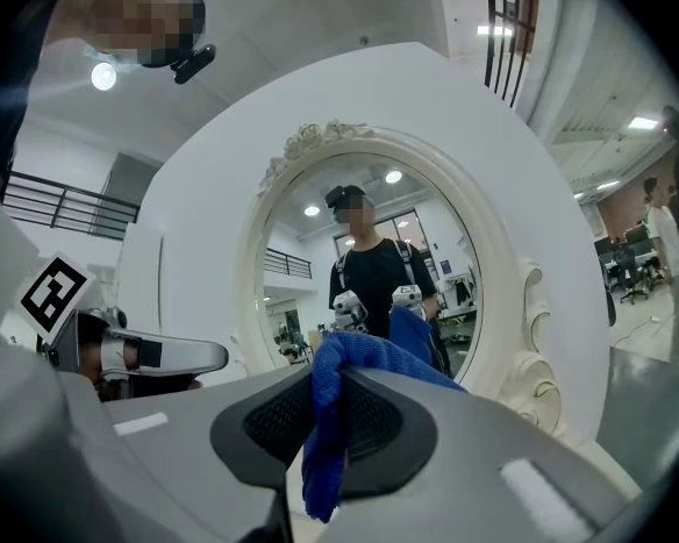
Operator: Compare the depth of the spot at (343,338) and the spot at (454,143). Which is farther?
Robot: It's the spot at (454,143).
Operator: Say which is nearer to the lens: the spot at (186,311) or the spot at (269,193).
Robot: The spot at (269,193) is the nearer one.
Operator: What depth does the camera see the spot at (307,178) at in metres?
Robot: About 0.415 metres from the camera.
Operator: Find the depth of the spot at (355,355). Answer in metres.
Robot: It's 0.101 metres away.
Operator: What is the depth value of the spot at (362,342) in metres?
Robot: The camera is 0.103 metres from the spot at (362,342).
